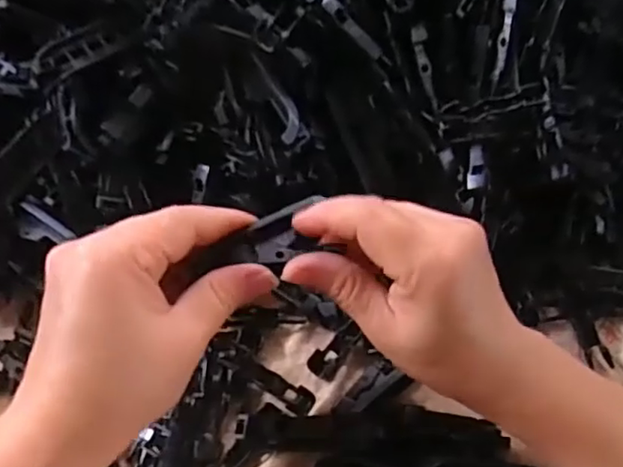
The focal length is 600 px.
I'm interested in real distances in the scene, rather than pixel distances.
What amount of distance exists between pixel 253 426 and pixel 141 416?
8.3 centimetres

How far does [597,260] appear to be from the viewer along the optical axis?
33.4cm

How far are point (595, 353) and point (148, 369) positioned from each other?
24.7cm

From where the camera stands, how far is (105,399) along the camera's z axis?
227 millimetres

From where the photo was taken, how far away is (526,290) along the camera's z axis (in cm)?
33.5

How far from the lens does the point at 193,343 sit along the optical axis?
0.25 metres

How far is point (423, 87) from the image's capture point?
0.34m

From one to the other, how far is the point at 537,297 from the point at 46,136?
29.0 centimetres

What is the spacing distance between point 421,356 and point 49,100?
9.74 inches

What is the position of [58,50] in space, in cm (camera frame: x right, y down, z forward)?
(-12.9, -9.1, 35.7)

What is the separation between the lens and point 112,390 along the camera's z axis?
22.9cm

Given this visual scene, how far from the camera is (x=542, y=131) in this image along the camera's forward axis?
0.32 meters

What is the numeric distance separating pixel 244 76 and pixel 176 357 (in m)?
0.17

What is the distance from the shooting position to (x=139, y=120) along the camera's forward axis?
36.0 cm

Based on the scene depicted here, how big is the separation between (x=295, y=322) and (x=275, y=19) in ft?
0.53

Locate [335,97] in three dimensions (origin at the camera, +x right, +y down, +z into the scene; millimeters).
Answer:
(15, -70, 340)

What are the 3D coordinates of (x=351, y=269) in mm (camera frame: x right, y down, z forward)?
(19, 17, 263)

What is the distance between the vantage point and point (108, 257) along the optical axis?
237mm
